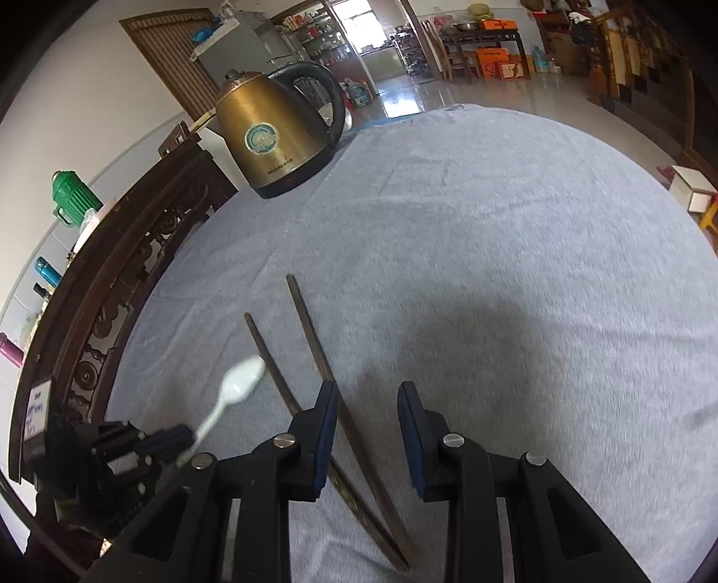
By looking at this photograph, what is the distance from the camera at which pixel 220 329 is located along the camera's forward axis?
23.3 cm

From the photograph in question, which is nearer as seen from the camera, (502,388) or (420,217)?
(502,388)

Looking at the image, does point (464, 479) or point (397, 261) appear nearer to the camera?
point (464, 479)

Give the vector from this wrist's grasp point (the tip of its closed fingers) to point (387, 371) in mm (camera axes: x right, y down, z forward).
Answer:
(12, -7, 15)

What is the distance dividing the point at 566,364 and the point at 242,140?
438mm

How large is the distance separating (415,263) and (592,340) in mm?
120

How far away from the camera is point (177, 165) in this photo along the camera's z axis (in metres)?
0.530

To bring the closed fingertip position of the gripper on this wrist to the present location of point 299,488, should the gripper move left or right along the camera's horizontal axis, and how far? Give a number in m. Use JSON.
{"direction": "left", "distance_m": 0.019}

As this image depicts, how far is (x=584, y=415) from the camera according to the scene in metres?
0.088

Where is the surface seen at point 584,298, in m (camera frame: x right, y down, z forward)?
(0.121, -0.010, 0.115)

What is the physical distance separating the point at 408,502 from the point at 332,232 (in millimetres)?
215

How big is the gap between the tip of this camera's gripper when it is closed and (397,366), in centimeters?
2.4

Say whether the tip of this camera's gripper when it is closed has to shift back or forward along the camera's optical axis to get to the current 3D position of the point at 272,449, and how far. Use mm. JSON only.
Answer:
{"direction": "back", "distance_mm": 57}

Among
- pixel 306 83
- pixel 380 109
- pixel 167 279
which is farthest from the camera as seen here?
pixel 380 109

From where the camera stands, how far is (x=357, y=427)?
13.3 centimetres

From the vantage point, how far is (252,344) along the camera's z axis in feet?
0.660

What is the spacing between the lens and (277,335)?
0.642ft

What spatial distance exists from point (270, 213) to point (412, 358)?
28.5 cm

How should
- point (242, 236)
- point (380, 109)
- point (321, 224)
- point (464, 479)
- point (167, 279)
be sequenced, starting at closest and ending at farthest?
point (464, 479), point (321, 224), point (242, 236), point (167, 279), point (380, 109)

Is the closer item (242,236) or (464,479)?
(464,479)

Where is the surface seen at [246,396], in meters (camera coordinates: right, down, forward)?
(-0.082, 0.056, 0.176)

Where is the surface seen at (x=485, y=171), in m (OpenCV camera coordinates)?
(0.110, -0.130, 0.205)

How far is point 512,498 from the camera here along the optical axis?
0.201ft

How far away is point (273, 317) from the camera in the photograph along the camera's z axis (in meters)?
0.208

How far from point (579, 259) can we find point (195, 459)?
8.17 inches

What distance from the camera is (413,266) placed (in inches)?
7.00

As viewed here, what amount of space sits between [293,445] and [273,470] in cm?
1.2
